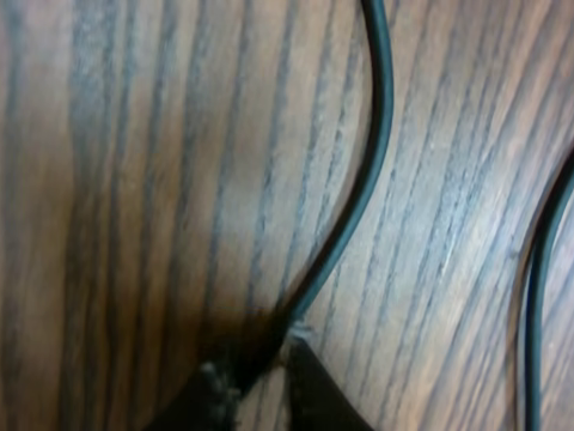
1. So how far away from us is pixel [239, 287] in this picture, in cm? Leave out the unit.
9.6
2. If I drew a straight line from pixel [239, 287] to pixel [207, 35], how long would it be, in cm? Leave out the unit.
5.8
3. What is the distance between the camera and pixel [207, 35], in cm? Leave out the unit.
8.3
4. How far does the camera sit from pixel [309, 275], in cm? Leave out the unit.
10.0
